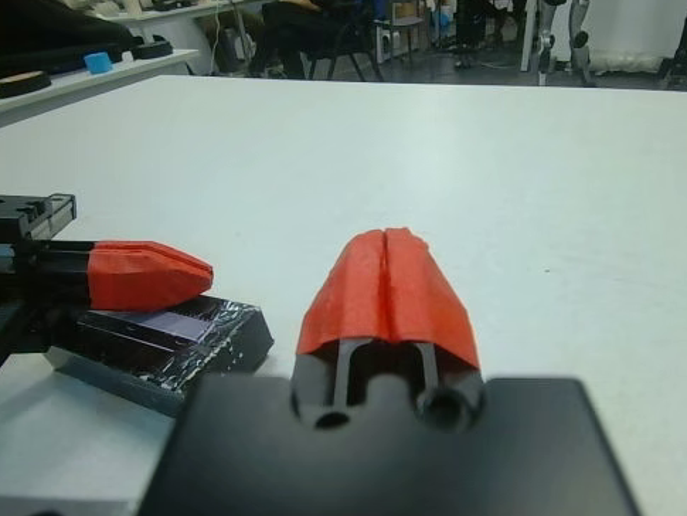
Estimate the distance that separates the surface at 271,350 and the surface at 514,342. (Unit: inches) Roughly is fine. 5 inches
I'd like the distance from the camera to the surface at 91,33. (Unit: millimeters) 1284 millimeters
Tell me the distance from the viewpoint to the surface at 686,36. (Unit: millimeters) 2263 millimeters
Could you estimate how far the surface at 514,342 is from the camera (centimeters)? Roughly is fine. 21 centimeters
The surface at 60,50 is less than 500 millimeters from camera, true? no
